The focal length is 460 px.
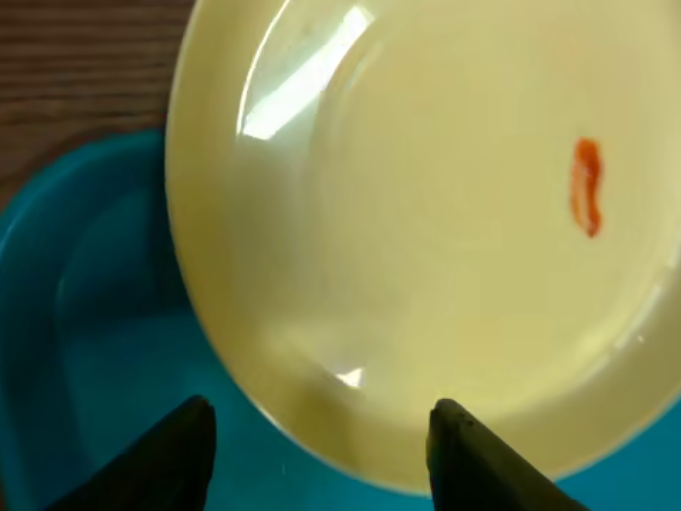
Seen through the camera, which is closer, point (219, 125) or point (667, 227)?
point (219, 125)

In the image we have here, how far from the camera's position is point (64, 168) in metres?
0.124

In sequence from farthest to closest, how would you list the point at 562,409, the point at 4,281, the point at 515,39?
1. the point at 562,409
2. the point at 515,39
3. the point at 4,281

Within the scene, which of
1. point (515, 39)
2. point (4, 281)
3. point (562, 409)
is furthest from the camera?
point (562, 409)

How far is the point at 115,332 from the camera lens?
5.38 inches

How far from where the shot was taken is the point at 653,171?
16.6 centimetres

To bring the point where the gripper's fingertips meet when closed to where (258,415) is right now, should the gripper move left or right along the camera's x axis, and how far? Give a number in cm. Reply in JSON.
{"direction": "left", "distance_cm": 2.2}

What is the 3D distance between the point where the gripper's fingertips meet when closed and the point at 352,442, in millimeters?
54

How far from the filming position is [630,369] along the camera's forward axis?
0.561ft

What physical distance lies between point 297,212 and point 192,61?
0.049 m

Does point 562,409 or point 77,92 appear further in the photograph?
point 562,409

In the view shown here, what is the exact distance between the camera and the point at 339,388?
5.83 inches

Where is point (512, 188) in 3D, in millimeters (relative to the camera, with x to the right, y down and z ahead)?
(57, -22, 155)

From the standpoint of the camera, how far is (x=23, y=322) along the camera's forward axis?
4.87 inches

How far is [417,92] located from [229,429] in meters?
0.121

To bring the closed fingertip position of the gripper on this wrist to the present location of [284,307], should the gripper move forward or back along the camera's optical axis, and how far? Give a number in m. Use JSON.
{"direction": "forward", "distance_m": 0.046}

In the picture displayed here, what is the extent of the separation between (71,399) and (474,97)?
154 millimetres

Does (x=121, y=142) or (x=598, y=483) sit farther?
(x=598, y=483)

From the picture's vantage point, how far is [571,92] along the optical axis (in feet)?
0.505

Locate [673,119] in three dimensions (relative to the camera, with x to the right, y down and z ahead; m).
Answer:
(0.115, -0.047, 0.163)

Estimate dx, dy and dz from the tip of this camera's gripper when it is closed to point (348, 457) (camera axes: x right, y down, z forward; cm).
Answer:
(0.7, 2.7, 4.5)

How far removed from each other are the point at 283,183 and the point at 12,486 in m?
0.113

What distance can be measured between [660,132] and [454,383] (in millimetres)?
113

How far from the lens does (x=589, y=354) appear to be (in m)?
0.170

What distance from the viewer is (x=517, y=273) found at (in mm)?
160

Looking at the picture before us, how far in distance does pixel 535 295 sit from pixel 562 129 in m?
0.057

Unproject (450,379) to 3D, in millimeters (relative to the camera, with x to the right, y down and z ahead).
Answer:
(37, 42, 158)
